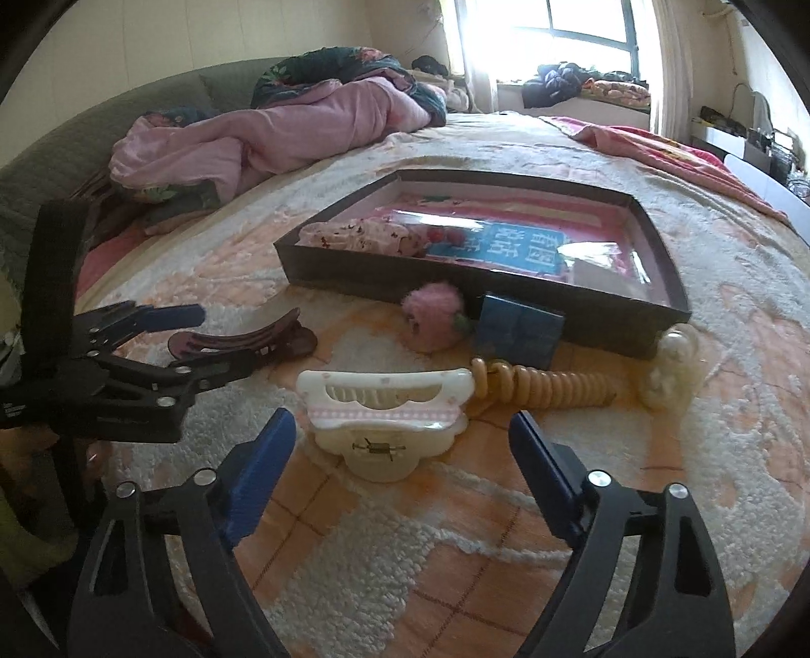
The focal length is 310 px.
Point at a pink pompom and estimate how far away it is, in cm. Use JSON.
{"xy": [434, 309], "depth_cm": 15.6}
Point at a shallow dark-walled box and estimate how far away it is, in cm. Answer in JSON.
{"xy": [606, 321], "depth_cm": 14.3}
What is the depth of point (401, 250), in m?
0.222
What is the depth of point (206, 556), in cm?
4.1
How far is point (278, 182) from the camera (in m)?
0.602
